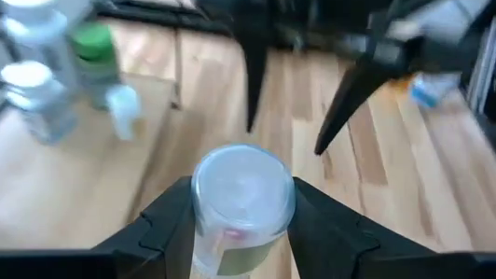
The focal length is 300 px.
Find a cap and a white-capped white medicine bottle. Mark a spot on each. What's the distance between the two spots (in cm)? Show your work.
Cap: pixel (243, 183), depth ≈ 9.6 cm
White-capped white medicine bottle: pixel (242, 214), depth ≈ 9.0 cm
Offset in the image plane ≈ 0.8 cm
Depth offset = 9.6 − 9.0 = 0.6 cm
Distance = √(offset in the image plane² + depth offset²) = √(0.8² + 0.6²) = 1.0 cm
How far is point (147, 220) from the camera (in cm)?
7.1
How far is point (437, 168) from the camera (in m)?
0.429
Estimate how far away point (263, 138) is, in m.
0.442
